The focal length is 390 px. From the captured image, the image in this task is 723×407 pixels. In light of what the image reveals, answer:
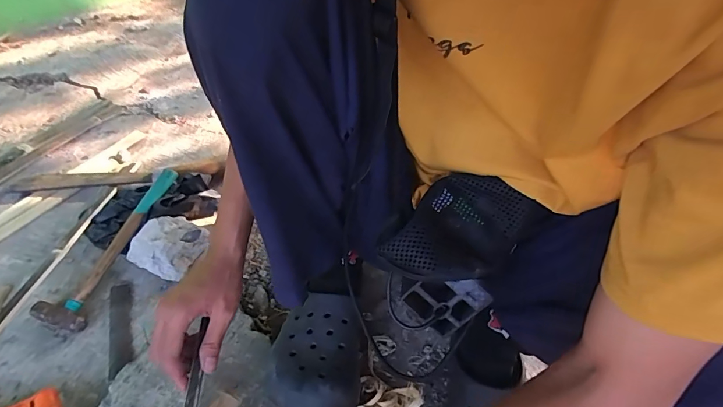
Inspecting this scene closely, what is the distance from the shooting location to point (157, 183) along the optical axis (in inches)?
26.31

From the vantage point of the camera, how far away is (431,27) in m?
0.266

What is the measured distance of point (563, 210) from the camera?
311mm

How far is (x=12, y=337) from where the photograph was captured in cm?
54.3

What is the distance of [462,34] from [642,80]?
0.360ft

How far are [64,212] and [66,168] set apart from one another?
126 millimetres

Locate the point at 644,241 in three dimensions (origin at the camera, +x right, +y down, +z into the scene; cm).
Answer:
(16.4, 2.2, 22.5)

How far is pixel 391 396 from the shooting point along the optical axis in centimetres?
51.8

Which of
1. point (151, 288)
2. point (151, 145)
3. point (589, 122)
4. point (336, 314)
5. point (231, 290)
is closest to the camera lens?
point (589, 122)

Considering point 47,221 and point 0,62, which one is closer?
point 47,221

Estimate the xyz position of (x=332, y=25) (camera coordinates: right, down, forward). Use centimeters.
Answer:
(-1.9, -11.7, 25.6)

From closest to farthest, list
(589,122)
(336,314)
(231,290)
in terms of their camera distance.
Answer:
(589,122) < (231,290) < (336,314)

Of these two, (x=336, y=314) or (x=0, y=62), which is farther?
(x=0, y=62)

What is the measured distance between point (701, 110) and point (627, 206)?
7.2 centimetres

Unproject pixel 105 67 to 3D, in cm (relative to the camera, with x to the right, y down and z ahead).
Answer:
(-65.4, -34.5, 99.3)

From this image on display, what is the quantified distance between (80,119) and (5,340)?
511mm

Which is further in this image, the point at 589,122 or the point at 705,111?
the point at 589,122

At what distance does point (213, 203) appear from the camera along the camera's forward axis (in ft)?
2.278

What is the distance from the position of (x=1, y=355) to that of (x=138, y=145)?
0.441 meters

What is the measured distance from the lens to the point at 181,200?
661 mm

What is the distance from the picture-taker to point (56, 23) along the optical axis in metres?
1.088

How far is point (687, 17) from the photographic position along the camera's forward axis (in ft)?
0.573

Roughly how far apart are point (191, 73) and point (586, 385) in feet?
3.546
